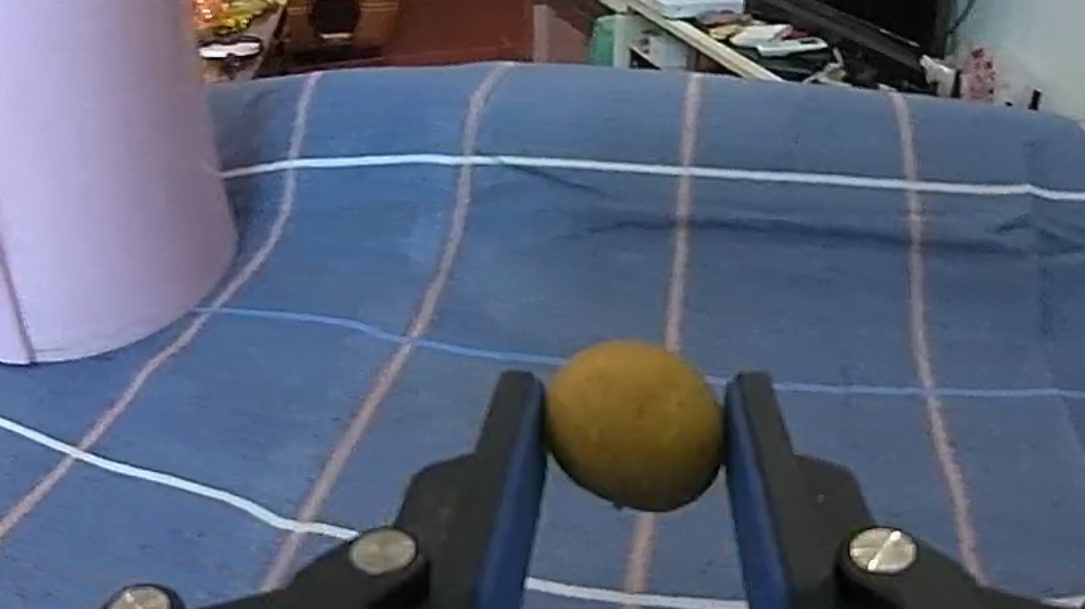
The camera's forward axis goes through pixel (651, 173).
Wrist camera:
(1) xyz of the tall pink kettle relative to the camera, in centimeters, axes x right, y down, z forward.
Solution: [-19.5, -4.1, 21.6]
